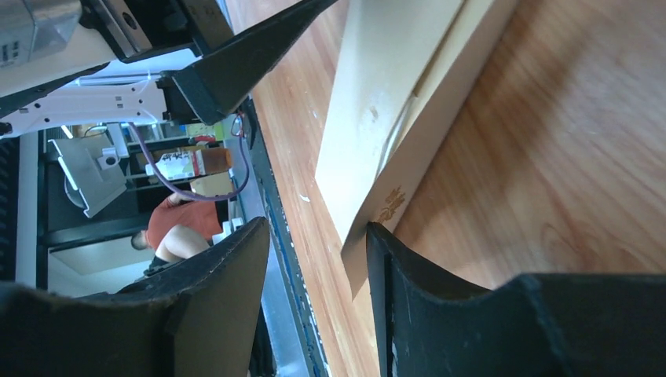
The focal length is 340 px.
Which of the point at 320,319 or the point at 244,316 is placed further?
the point at 320,319

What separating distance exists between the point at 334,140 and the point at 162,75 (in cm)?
39.5

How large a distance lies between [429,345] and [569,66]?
0.09 m

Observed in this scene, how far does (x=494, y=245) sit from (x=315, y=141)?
0.20 meters

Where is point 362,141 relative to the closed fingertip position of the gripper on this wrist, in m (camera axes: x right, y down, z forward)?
(0.027, -0.046, 0.065)

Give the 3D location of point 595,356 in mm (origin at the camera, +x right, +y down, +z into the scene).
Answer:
(23, 15, 29)

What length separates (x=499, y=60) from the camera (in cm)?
11.6

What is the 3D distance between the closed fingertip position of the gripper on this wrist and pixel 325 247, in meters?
0.19

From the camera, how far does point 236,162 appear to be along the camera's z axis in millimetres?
888

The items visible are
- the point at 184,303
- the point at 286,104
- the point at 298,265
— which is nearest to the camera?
the point at 184,303

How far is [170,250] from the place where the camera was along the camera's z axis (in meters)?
1.13

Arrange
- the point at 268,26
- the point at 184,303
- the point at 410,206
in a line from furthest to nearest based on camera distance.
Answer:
the point at 410,206
the point at 268,26
the point at 184,303

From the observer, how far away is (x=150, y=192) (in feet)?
14.28

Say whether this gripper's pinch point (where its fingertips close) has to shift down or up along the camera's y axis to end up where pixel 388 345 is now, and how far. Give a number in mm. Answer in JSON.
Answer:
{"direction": "down", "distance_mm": 25}

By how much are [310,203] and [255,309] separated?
0.757 feet

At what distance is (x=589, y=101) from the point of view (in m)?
0.09

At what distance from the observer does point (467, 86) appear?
0.13 m

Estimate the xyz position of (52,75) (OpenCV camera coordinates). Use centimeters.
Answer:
(-12.1, -4.9, 14.6)

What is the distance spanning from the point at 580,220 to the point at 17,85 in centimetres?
22.2

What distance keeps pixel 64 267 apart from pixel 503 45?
15.517ft

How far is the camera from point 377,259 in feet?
0.35

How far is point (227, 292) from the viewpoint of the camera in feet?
0.30

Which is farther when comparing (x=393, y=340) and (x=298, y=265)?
(x=298, y=265)

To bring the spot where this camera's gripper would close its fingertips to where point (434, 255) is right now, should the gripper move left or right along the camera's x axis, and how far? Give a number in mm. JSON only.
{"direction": "right", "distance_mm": 58}

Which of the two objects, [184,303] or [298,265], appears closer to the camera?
[184,303]

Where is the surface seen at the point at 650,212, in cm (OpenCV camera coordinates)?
(8.1, 0.6, 8.4)

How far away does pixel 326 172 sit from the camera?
0.29m
